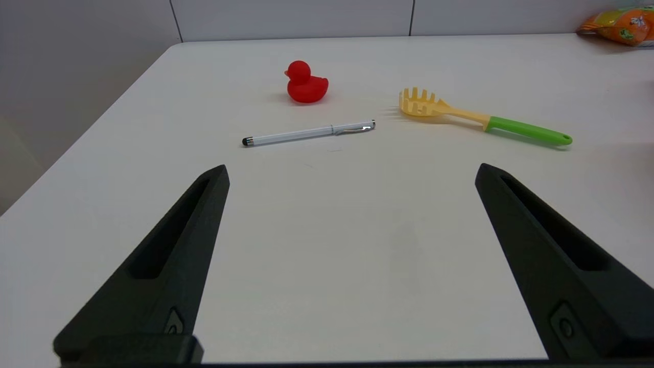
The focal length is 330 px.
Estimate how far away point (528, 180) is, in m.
0.29
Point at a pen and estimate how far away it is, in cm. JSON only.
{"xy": [361, 127], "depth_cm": 35.0}
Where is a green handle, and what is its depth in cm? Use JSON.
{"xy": [530, 131], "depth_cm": 32.4}
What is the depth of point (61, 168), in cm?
31.3
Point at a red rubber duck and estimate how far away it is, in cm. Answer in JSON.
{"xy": [307, 87], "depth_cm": 39.0}
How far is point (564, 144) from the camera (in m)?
0.33
